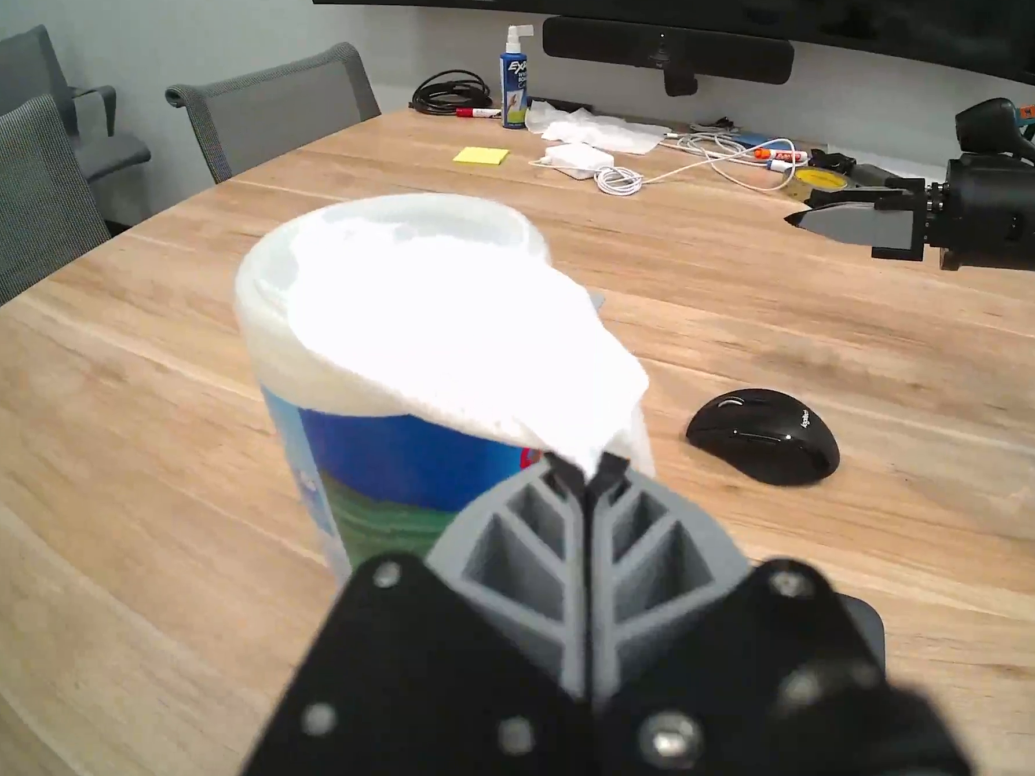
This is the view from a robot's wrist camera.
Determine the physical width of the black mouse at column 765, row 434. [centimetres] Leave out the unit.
6.4

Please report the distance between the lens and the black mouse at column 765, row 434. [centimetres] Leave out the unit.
37.4

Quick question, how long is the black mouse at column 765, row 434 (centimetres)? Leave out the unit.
9.7

